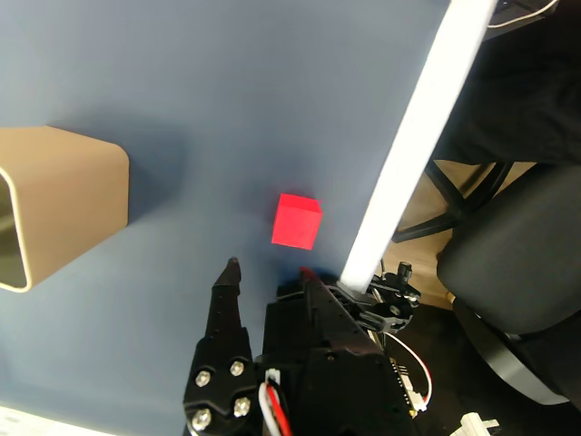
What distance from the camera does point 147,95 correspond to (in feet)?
0.541

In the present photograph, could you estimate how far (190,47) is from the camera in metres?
0.155

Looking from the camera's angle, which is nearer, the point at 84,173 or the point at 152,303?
the point at 84,173

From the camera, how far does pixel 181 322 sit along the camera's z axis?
234 millimetres

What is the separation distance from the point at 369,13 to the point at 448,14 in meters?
0.056

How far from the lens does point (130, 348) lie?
9.50 inches

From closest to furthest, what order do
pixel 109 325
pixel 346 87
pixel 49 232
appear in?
pixel 49 232 < pixel 346 87 < pixel 109 325

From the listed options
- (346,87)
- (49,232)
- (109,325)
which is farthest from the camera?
(109,325)

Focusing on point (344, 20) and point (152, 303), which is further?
point (152, 303)

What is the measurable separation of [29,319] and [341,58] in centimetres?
38.2

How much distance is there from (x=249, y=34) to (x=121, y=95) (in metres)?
0.104

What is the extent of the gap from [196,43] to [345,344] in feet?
0.663

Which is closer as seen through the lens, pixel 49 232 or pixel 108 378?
pixel 49 232

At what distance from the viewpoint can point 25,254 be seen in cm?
10.8

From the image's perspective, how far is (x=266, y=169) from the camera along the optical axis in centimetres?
18.4

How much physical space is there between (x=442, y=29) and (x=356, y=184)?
121 mm

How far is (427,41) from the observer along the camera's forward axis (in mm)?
156

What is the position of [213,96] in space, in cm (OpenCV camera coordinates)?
(-5.2, -9.0, 16.6)

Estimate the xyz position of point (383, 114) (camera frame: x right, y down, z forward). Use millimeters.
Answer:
(77, -79, 172)

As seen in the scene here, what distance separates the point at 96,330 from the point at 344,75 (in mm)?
332

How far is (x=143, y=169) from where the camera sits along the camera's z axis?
7.20 inches

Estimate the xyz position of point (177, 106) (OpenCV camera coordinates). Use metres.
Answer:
(-0.080, -0.083, 0.167)

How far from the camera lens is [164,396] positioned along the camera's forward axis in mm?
266
